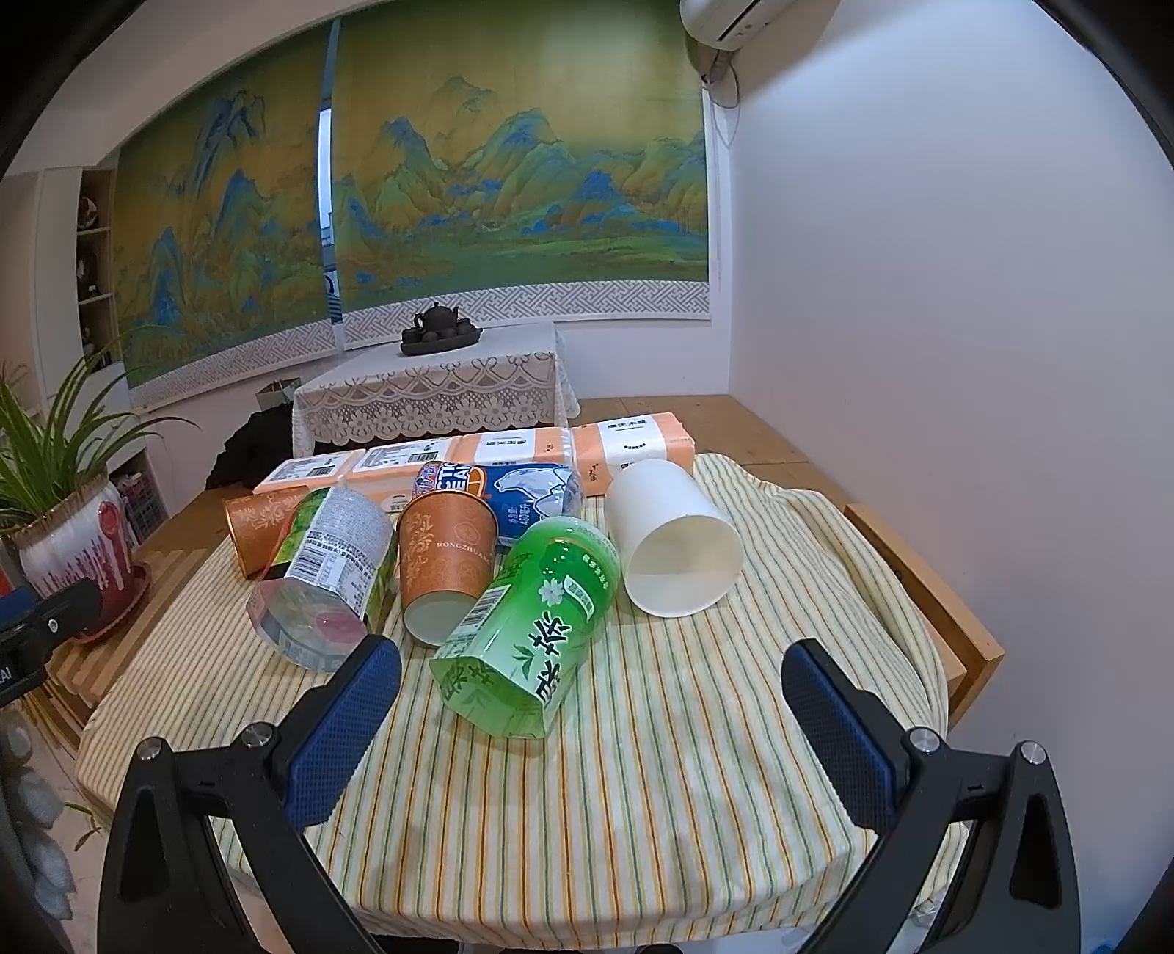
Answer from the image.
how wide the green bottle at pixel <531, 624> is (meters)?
Around 0.058 meters.
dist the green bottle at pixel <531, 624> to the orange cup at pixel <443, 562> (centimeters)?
Around 7.6 centimeters.
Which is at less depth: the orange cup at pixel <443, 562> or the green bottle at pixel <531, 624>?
The green bottle.
